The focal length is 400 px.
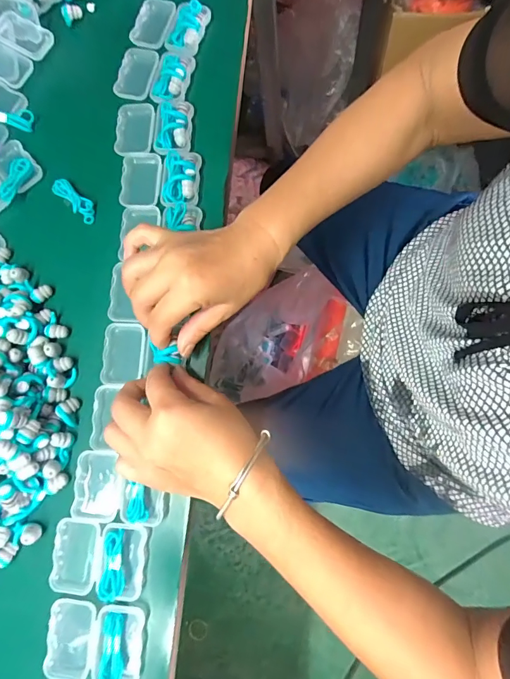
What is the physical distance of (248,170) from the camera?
1098 mm

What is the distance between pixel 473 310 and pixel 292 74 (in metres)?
0.926

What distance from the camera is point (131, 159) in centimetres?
39.4

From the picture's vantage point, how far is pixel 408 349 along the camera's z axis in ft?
1.274

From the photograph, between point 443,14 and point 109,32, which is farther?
point 443,14

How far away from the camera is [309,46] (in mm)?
902

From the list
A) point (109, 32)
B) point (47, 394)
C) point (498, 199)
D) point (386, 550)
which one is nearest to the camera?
point (498, 199)

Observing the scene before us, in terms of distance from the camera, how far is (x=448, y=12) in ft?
2.478

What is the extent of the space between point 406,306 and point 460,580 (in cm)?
88.3

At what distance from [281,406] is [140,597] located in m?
0.270

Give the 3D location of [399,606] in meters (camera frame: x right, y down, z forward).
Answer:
(0.090, 0.167, 0.248)

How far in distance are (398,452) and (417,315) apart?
0.145 metres

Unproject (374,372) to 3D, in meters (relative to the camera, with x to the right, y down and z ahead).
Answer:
(0.130, 0.036, 0.431)

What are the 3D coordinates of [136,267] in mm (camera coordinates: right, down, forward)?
(-92, -56, 309)

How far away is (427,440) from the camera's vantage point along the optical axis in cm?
35.5

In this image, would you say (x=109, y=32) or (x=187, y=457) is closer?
(x=187, y=457)

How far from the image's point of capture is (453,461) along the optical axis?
319mm

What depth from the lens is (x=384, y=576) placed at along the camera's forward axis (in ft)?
0.850

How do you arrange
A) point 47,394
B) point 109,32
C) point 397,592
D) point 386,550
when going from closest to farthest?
1. point 397,592
2. point 47,394
3. point 109,32
4. point 386,550

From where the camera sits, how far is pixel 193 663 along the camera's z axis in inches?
37.39

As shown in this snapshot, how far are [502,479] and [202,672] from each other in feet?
3.348

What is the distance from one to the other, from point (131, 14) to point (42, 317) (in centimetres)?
36.5

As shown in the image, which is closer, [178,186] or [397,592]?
[397,592]
